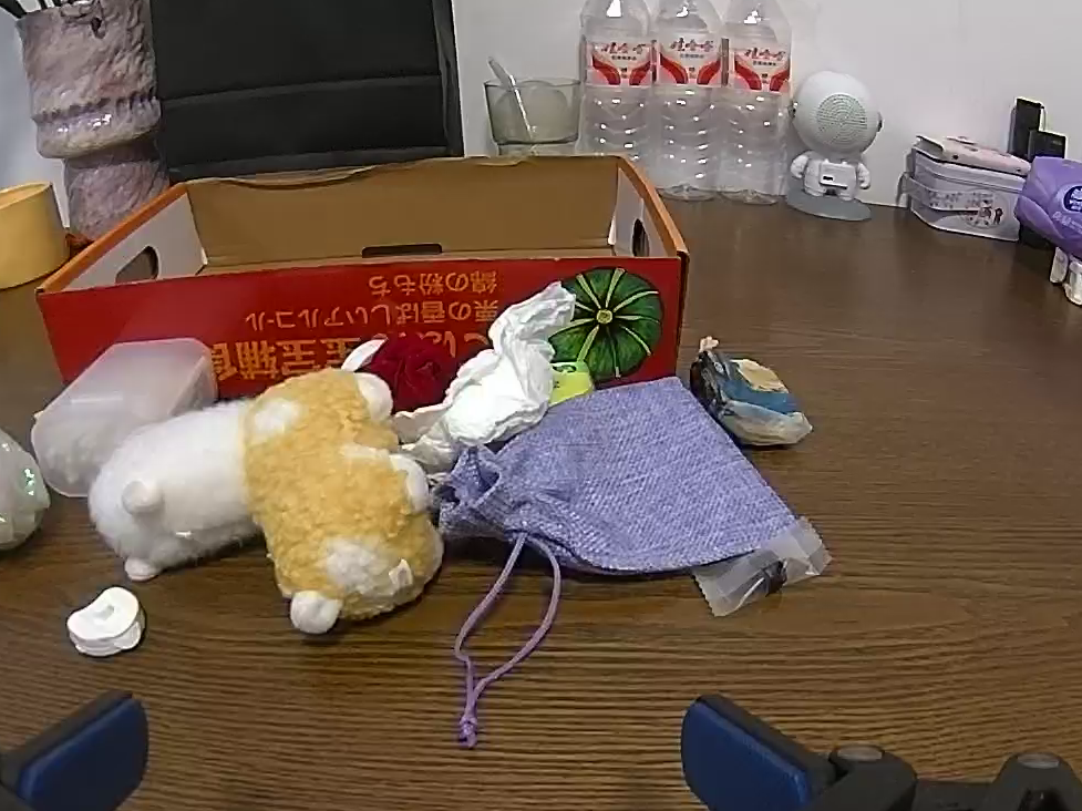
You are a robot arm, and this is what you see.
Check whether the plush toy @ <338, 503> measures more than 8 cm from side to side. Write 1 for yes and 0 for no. 0
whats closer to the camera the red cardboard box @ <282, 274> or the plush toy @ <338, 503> The plush toy
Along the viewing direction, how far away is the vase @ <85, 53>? ~24.2 in
